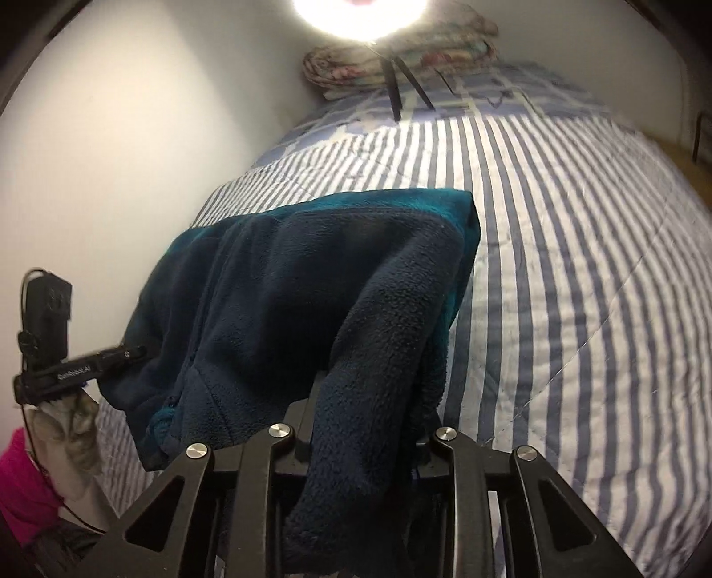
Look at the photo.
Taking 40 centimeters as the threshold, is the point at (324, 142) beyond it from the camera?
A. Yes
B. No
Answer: A.
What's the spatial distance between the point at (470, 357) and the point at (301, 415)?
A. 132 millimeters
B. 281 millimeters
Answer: A.
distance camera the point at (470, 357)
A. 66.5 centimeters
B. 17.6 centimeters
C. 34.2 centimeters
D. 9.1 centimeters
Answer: B.
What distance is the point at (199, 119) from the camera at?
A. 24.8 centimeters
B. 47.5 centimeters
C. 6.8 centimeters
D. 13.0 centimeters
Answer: B.
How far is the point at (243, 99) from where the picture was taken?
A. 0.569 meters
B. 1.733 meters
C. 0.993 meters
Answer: A.
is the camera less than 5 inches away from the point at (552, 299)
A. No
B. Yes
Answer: A.
